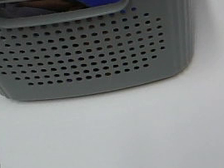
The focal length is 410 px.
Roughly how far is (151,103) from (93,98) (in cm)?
6.6

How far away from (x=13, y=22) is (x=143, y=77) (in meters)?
0.15

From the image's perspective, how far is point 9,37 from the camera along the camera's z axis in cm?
39.0

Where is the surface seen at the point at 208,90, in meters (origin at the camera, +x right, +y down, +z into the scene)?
(0.106, 0.008, 0.442)

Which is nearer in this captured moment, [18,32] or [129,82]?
[18,32]

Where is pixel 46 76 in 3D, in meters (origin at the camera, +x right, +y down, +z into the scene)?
(-0.067, -0.008, 0.437)

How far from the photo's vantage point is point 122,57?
41.7 centimetres

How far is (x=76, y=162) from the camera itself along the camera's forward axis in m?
0.42

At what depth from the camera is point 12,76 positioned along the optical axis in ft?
1.44

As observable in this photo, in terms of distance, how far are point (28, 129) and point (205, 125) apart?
7.44 inches

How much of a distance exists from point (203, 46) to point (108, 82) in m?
0.13

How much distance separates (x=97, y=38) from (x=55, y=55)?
4.7 centimetres

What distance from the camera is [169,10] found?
37.8 cm

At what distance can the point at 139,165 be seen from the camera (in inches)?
15.87

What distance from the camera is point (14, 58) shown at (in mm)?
415

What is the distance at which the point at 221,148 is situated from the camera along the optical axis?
0.40 meters

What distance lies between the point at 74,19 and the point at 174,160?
165 mm

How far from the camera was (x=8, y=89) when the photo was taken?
18.15 inches

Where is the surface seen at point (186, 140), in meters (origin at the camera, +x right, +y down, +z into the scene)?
(0.074, 0.058, 0.409)

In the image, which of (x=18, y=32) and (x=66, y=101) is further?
(x=66, y=101)
